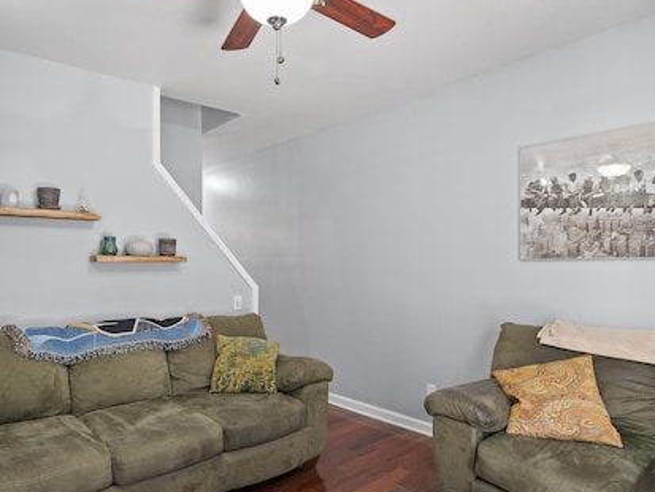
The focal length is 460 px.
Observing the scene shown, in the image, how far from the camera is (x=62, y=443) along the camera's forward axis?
2.03 m

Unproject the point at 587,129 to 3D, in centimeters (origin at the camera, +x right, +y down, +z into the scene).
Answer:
(156, -70, 305)

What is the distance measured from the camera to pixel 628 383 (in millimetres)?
2505

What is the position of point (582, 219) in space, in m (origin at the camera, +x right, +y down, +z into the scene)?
(1.54, -0.15, 3.03)

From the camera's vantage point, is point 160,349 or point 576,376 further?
point 160,349

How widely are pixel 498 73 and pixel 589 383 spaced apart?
2134 mm

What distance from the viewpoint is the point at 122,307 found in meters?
3.27

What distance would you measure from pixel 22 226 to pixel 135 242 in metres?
0.72

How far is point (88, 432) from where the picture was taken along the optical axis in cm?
222

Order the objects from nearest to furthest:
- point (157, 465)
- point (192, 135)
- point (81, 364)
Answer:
point (157, 465) → point (81, 364) → point (192, 135)

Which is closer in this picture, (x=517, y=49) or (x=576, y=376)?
(x=576, y=376)

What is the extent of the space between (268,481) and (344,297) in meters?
1.96

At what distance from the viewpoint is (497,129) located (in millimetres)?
3442

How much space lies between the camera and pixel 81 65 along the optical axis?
122 inches

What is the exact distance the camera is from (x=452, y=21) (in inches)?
108

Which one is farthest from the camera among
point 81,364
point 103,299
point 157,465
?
point 103,299

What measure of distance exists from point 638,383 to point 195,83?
333cm

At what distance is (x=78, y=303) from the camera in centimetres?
305

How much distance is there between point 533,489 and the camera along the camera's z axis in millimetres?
2085

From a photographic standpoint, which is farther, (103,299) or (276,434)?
(103,299)

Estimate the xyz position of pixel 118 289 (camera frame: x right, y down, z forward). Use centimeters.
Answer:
(-154, 32, 325)

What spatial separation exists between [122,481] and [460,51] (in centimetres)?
315

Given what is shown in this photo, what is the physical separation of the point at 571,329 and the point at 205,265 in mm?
2601
